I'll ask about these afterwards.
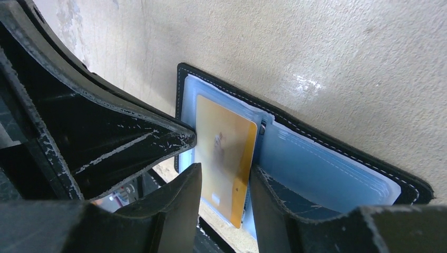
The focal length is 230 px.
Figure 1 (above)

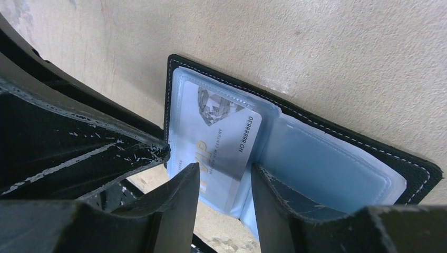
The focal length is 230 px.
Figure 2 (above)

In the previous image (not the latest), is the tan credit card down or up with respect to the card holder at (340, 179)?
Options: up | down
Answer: up
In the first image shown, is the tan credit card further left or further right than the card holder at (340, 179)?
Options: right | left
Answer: left
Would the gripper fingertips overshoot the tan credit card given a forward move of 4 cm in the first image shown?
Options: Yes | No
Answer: Yes
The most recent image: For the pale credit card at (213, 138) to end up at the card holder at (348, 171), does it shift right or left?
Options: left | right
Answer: right
